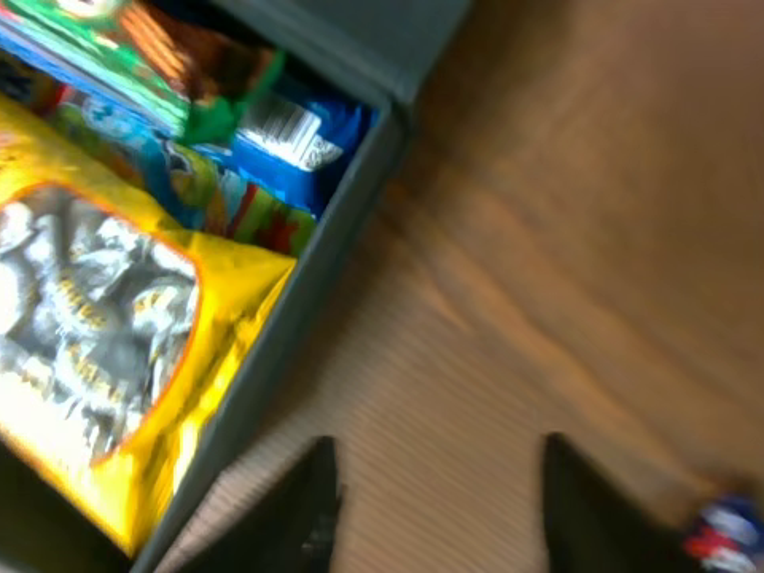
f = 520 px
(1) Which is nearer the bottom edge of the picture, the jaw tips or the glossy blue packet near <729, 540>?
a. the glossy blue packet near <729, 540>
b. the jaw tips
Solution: a
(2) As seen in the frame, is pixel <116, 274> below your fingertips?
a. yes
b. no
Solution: b
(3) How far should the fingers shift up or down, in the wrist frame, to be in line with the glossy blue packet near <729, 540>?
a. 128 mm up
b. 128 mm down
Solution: b
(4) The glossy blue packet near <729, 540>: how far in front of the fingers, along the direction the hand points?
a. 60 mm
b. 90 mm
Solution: b
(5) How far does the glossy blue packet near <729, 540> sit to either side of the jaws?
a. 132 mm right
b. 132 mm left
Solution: a
